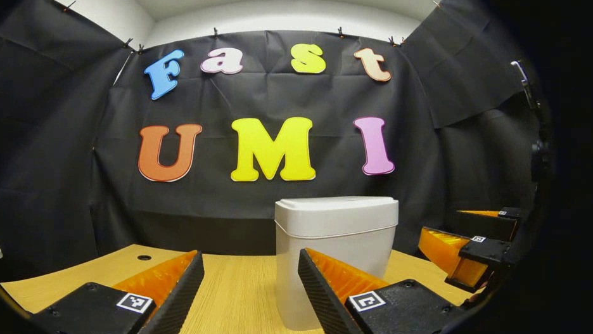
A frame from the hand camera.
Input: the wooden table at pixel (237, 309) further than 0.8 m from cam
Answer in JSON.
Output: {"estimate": false}
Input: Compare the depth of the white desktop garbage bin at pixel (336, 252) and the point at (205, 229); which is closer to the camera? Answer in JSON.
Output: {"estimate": "white desktop garbage bin at pixel (336, 252)"}
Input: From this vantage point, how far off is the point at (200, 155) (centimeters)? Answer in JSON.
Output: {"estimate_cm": 75.0}
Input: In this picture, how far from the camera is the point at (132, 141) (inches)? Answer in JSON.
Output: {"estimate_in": 26.1}
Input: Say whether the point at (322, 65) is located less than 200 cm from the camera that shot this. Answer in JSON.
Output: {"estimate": true}
